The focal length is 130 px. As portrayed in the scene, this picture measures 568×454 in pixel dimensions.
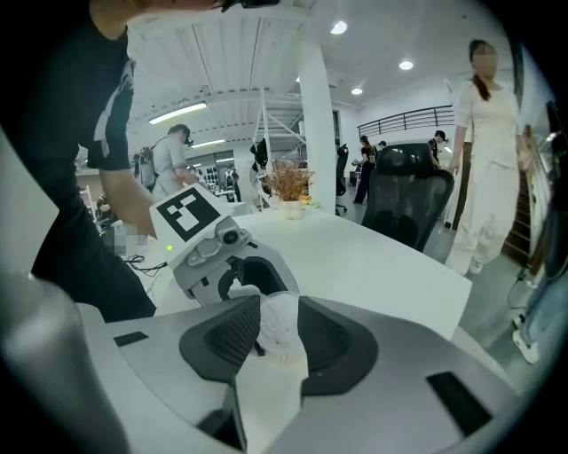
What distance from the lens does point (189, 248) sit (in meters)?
0.12

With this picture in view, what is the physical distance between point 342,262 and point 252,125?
482.3cm

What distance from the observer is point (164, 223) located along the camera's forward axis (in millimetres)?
114

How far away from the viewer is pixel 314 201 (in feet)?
4.21

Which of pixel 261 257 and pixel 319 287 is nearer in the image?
pixel 261 257

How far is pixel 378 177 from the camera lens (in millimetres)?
665

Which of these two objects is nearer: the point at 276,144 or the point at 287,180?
the point at 287,180

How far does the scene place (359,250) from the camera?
0.30 meters

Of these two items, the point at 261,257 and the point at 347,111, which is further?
the point at 347,111

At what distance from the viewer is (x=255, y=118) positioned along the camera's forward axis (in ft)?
10.12

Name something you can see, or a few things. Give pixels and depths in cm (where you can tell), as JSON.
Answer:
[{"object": "black chair", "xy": [404, 205], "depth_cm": 54.2}, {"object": "person", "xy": [484, 152]}, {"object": "white column", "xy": [315, 125], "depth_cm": 111.7}]

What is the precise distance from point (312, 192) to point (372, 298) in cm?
137.4

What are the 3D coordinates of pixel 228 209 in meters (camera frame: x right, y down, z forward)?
(-0.066, -0.025, 0.156)

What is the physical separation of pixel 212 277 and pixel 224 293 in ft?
0.07

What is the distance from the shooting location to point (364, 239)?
343 millimetres

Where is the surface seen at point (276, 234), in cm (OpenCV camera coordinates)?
(-2.1, 1.4, 44.3)

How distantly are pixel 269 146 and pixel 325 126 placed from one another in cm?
60.8

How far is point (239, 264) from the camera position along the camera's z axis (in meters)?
0.17
